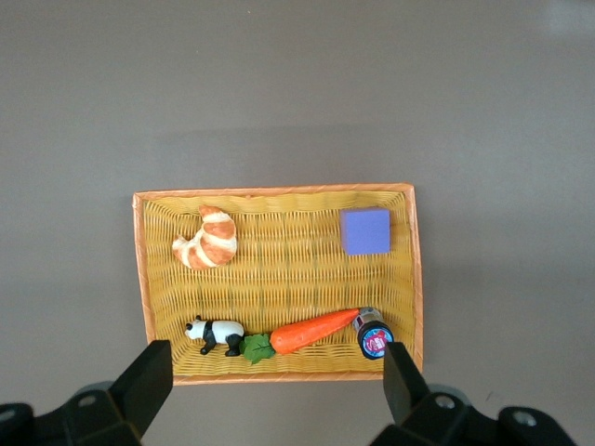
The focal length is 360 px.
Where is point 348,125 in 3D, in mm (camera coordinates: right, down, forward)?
(73, -156, 555)

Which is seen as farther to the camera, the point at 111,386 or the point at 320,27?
the point at 320,27

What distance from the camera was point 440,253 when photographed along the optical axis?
572 millimetres

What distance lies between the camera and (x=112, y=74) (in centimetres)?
54.8

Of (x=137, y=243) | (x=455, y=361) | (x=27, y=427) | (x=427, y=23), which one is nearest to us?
(x=27, y=427)

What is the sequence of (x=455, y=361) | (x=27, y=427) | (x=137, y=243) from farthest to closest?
(x=455, y=361), (x=137, y=243), (x=27, y=427)

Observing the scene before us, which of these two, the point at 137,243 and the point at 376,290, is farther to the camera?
the point at 376,290

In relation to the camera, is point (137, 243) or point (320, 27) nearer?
point (137, 243)

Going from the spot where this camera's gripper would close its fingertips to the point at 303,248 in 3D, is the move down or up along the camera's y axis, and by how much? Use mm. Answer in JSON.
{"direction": "up", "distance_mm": 29}

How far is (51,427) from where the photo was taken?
0.10m

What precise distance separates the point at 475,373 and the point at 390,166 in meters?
0.37

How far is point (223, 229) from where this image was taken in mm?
519

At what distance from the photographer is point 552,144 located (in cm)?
55.8

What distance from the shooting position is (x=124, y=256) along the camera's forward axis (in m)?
0.57

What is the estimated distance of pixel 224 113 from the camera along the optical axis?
1.816 ft

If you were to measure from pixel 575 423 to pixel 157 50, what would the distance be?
0.90 m

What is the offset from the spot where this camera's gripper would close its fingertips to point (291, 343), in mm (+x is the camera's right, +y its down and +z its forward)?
(-3, 112, 375)

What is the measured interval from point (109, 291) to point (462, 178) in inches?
23.23

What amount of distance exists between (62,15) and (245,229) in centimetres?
42.6

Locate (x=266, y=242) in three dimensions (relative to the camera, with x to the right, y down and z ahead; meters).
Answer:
(-0.053, 0.025, 0.565)

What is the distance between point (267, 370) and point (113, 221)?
0.33m

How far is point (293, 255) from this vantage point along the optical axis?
0.57 m

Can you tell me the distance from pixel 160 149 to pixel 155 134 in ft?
0.08

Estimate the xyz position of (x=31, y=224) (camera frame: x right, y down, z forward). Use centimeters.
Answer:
(-42.8, -0.4, 56.7)

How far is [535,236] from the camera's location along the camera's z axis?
570 millimetres

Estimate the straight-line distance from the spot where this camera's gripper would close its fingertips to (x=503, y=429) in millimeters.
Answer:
95

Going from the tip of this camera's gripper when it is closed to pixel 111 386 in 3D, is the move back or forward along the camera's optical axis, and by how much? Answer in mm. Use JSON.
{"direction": "back", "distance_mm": 49}
